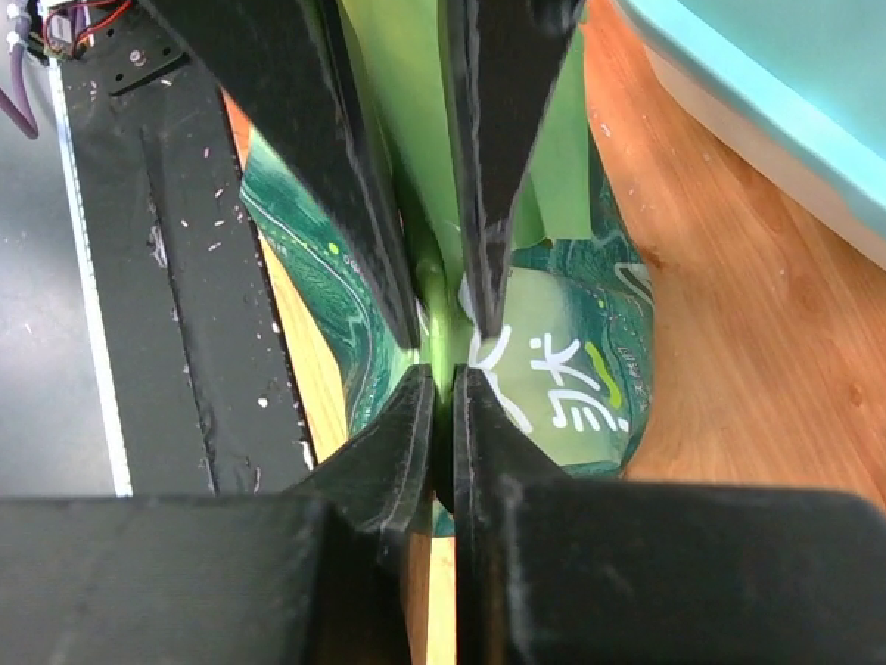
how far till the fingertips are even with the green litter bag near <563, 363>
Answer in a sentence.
The along-axis distance from the fingertips to the green litter bag near <563, 363> works out to 0.8 in.
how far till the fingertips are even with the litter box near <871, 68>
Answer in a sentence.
The along-axis distance from the fingertips to the litter box near <871, 68> works out to 3.8 in.
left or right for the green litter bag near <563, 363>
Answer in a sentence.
Measured against the claw, the green litter bag near <563, 363> lies right.
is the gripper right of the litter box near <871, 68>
Nope
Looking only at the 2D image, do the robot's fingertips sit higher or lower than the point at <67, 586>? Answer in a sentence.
The robot's fingertips are higher in the 2D image.
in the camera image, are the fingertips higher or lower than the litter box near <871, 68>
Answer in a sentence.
The fingertips are lower in the camera image.
